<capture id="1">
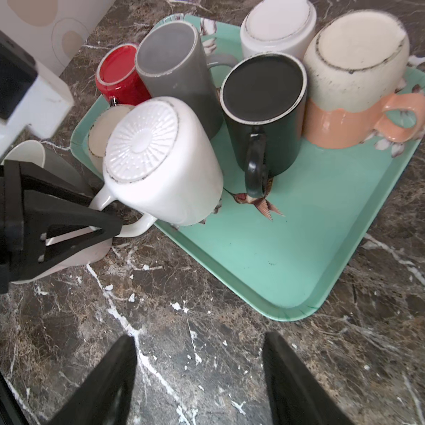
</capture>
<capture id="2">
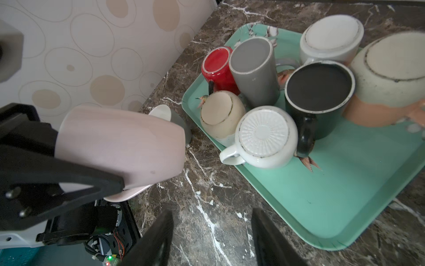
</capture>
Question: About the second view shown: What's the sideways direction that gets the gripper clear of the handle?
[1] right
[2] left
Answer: [2]

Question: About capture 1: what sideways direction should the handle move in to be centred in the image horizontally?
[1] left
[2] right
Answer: [2]

